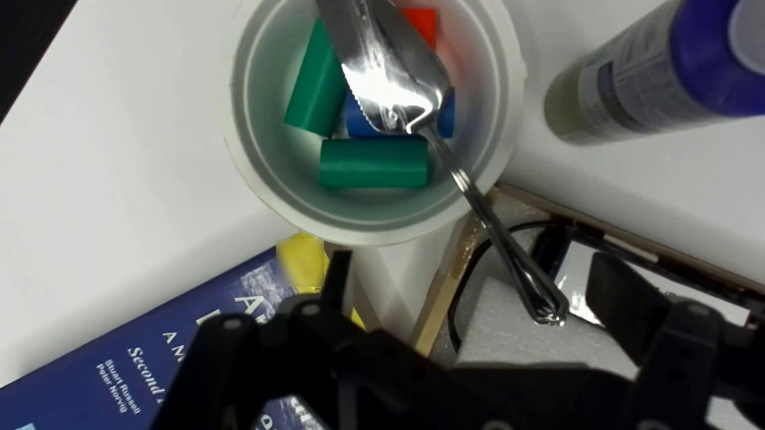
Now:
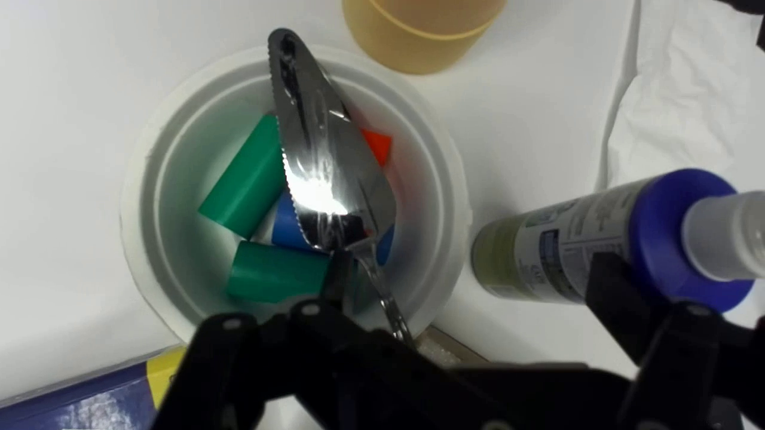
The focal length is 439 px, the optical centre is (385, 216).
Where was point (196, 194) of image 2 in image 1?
[279, 107]
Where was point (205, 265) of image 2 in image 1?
[300, 165]
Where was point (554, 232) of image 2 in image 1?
[609, 64]
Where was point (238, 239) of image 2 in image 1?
[320, 138]
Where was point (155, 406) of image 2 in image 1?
[291, 275]
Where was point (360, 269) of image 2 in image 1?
[428, 143]
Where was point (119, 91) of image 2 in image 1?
[198, 30]
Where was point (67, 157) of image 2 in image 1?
[179, 100]
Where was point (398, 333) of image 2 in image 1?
[467, 193]
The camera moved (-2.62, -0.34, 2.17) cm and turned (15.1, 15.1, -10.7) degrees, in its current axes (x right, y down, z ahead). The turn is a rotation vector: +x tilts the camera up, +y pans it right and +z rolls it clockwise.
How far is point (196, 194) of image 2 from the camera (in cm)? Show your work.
Same point in image 1: (279, 107)
Lens distortion: small
Corrected for the turn = (279, 107) rotated by (-15.1, -15.1, 10.7) degrees = (165, 190)
Disparity in x = 165 − 196 = -31 px
Pixels from centre = 165 − 385 = -220 px
Depth = (focal length × move right − pixels from centre × move ahead) ÷ disparity = (439 × (-2.62) − (-220) × 2.17) ÷ (-31) = (-1150.18 − (-477.4)) ÷ (-31) = -672.78 ÷ (-31) = 21.7 cm
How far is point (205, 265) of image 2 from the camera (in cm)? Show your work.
Same point in image 1: (300, 165)
Lens distortion: small
Corrected for the turn = (300, 165) rotated by (-15.1, -15.1, 10.7) degrees = (172, 254)
Disparity in x = 172 − 205 = -33 px
Pixels from centre = 172 − 385 = -213 px
Depth = (focal length × move right − pixels from centre × move ahead) ÷ disparity = (439 × (-2.62) − (-213) × 2.17) ÷ (-33) = (-1150.18 − (-462.21)) ÷ (-33) = -687.97 ÷ (-33) = 20.8 cm
